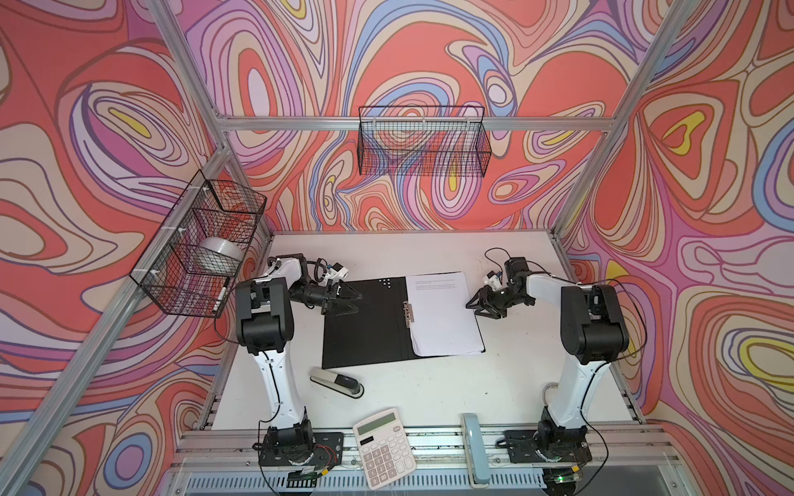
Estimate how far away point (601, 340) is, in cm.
53.5
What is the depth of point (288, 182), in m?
1.096
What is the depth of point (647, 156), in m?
0.827
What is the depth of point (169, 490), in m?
0.703
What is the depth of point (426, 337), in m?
0.935
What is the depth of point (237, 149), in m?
0.997
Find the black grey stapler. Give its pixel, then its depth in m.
(348, 386), 0.788 m
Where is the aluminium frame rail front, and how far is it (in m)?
(623, 465), 0.748 m
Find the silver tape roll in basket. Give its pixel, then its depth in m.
(219, 255), 0.716 m
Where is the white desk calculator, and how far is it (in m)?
(383, 441), 0.738 m
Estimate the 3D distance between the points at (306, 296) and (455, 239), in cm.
68.3
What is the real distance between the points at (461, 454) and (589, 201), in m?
0.930
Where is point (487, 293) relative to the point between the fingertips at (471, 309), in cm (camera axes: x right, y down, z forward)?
2.8, -6.3, -8.5
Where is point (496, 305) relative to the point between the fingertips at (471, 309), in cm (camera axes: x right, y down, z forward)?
5.5, -2.8, -9.2
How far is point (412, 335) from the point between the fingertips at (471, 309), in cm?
21.4
